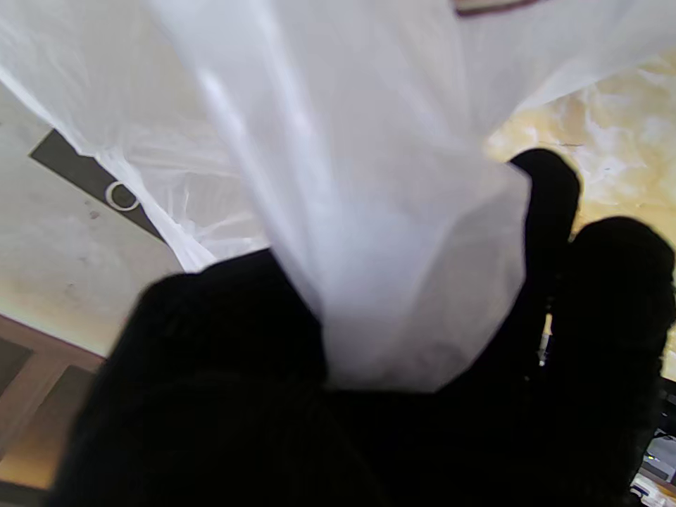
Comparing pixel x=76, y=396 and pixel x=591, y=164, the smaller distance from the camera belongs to pixel x=591, y=164.
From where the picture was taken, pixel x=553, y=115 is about nineteen centimetres away.
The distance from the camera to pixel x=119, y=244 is thirty-eight centimetres.
